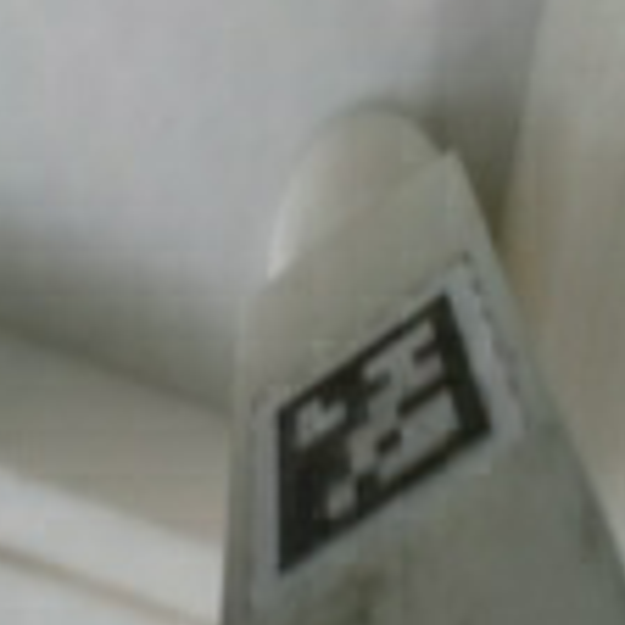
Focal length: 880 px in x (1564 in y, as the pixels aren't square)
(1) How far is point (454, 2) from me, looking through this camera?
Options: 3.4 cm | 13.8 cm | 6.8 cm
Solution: 13.8 cm
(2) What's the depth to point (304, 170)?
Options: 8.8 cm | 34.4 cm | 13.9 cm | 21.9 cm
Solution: 13.9 cm
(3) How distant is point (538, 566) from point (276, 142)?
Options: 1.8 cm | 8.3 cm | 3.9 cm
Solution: 8.3 cm
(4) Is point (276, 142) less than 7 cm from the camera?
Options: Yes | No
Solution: No
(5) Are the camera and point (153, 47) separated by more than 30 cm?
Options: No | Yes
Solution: No
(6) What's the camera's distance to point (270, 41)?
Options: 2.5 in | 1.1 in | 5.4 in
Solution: 5.4 in
